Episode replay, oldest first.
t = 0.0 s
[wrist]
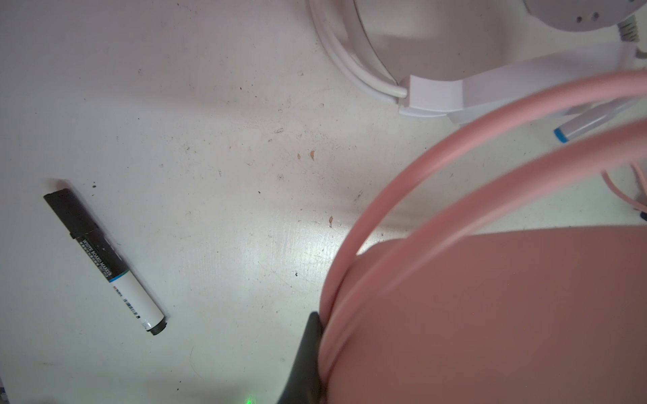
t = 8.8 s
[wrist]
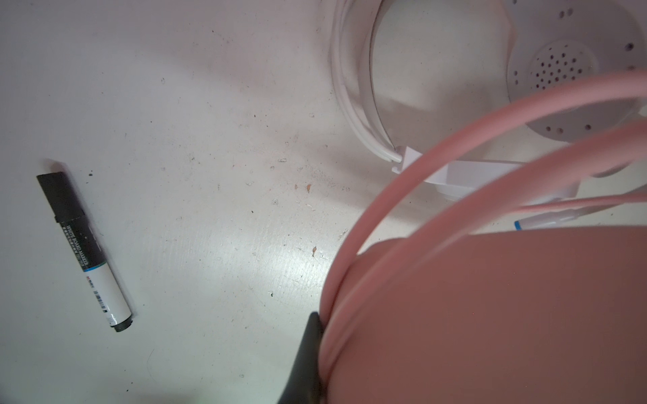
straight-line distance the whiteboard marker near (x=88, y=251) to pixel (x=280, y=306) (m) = 0.180
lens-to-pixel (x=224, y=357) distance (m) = 0.254
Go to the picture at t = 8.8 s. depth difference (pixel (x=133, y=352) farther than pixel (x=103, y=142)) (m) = 0.047
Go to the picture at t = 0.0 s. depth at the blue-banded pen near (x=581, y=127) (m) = 0.125
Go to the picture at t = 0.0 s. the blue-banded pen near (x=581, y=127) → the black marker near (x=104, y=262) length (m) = 0.353
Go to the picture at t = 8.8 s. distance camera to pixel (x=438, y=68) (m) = 0.213
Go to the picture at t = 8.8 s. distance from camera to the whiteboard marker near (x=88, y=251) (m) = 0.198
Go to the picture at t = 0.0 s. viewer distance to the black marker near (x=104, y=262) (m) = 0.197
